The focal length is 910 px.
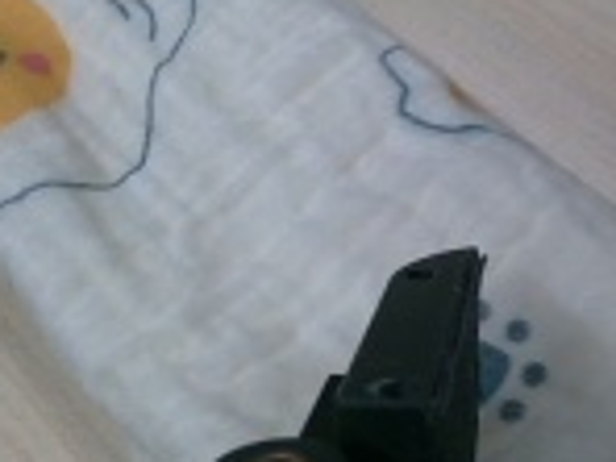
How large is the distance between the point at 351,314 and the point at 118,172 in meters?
0.05

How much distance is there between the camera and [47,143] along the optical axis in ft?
0.52

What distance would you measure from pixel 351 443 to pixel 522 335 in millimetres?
48

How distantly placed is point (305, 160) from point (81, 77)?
48 millimetres

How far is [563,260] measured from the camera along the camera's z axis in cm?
12.4

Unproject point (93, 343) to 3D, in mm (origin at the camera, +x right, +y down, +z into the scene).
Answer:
(-30, 16, 142)

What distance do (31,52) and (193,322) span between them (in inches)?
2.81

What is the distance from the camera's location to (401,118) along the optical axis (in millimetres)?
150

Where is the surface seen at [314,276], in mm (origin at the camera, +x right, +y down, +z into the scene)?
(1, 6, 131)

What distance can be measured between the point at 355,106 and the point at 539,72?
0.105 ft

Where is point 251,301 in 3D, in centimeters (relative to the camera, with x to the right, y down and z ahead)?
(-0.7, 1.0, 13.1)

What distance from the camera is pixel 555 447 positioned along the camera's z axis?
0.330 ft

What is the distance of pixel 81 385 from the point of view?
0.15 metres

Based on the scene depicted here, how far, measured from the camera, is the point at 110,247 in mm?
142

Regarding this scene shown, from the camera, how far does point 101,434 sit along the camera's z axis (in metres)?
0.15

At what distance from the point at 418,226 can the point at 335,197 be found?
15mm

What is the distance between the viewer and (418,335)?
0.266 feet

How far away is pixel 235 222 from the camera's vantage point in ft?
0.46
